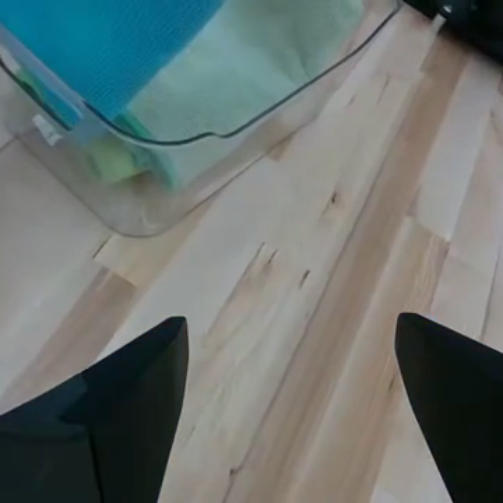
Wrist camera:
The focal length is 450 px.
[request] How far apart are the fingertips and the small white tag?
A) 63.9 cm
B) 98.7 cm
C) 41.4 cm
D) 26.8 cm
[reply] D)
